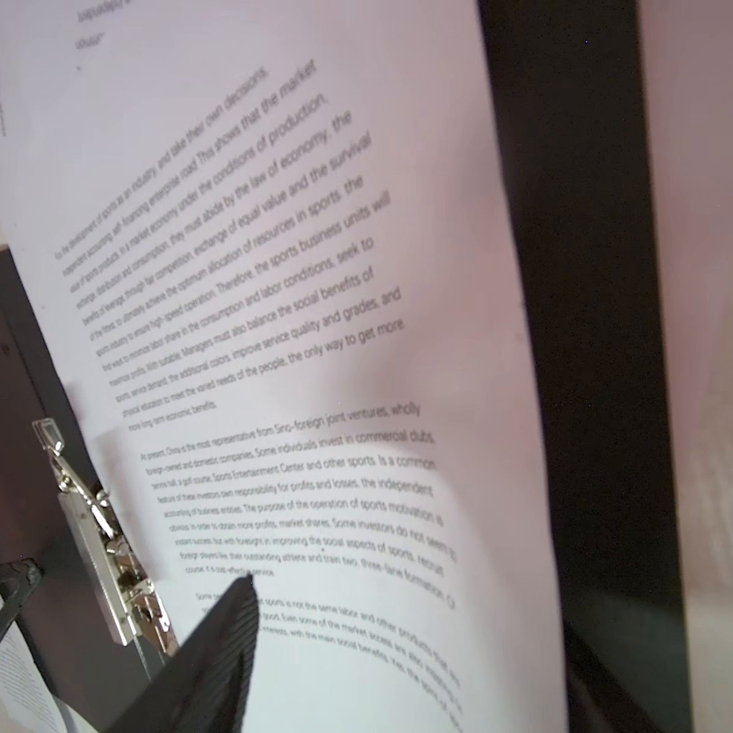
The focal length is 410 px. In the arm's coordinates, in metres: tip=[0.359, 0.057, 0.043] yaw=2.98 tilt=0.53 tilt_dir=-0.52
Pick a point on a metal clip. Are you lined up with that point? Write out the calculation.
Metal clip: at (125, 591)
Spot straight below the gripper: (419, 523)
Offset right in the picture ≈ -0.140 m
Offset up in the picture ≈ -0.074 m
Picture right, in the arm's axes = (cos(yaw), sin(yaw)) = (cos(2.98), sin(2.98)) = (-0.987, 0.161)
Picture up, in the arm's axes = (-sin(yaw), cos(yaw)) = (-0.161, -0.987)
Move = offset right * picture right + offset up * picture up = -0.140 * (-0.987, 0.161) + (-0.074) * (-0.161, -0.987) = (0.150, 0.050) m
Target = tip + move = (0.359, 0.057) + (0.150, 0.050) = (0.509, 0.107) m
Distance to move = sqrt(0.150^2 + 0.050^2) = 0.158 m
Lined up (within 0.02 m)? 0.158 >= 0.02, so no
